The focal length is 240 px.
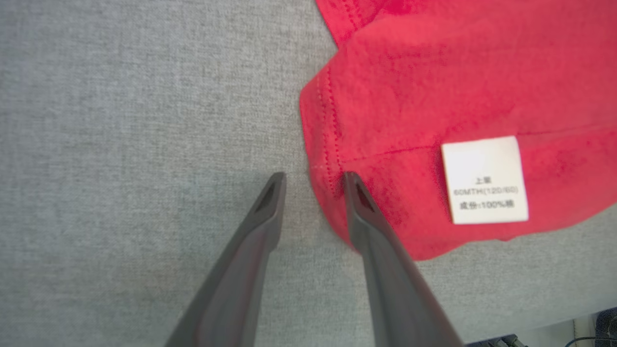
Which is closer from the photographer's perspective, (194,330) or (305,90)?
(194,330)

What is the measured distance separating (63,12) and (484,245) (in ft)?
0.77

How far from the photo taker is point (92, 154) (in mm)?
93

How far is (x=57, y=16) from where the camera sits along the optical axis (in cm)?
8.7

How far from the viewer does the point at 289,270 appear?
0.377ft

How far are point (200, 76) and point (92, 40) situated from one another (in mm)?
45

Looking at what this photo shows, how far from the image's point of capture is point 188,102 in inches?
3.86

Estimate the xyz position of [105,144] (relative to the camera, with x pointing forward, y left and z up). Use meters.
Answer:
(0.094, 0.083, 0.012)

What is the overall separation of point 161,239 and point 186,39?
8.6 centimetres

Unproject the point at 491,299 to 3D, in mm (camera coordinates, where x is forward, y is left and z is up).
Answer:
(145, -114, -78)

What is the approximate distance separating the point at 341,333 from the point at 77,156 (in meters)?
0.15

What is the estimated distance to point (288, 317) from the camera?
0.395 ft

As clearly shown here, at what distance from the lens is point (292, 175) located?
0.11 meters

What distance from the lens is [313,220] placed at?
0.371ft

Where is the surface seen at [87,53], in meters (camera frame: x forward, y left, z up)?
(0.090, 0.090, 0.049)

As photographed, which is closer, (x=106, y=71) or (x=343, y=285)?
(x=106, y=71)

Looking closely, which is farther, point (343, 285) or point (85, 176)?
point (343, 285)

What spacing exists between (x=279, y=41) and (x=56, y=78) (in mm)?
93

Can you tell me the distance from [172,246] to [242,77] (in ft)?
0.26

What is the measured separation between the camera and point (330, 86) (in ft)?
0.34

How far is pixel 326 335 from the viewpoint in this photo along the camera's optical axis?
0.419 feet
